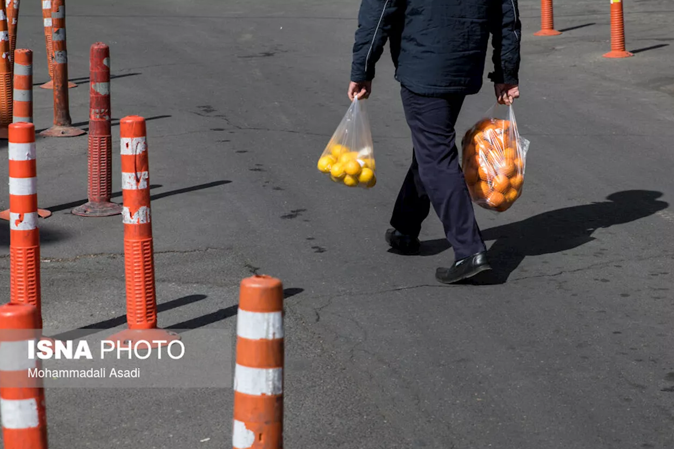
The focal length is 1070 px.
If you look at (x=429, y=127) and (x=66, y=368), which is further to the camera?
(x=429, y=127)

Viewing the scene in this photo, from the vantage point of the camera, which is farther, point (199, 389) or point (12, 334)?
point (199, 389)

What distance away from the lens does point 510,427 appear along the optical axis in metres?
4.51

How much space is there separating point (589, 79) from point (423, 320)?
877cm

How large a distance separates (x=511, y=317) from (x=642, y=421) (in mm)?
1375

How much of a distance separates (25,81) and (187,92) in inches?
172

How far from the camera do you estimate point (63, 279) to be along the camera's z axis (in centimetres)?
656

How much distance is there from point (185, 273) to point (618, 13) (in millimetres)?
10027

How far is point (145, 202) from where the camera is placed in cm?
539

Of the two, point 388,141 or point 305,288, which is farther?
point 388,141

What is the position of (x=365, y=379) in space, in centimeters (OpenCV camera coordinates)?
(13, 72, 500)

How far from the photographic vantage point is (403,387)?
4.91 m

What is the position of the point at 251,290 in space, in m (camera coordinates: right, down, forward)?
(-0.24, 0.19, 3.03)

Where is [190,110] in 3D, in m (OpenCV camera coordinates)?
(-1.66, -1.28, 12.12)

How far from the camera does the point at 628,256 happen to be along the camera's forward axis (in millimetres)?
6901

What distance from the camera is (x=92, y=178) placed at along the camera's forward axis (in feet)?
26.5

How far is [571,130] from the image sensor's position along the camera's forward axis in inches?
430

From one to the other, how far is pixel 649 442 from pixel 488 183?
246 cm

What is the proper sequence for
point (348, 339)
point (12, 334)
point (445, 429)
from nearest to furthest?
point (12, 334)
point (445, 429)
point (348, 339)

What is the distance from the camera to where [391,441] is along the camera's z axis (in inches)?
172

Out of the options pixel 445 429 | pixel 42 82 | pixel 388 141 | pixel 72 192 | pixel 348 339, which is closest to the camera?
pixel 445 429

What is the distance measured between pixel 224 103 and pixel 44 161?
308 centimetres

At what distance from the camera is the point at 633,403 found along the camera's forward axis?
186 inches
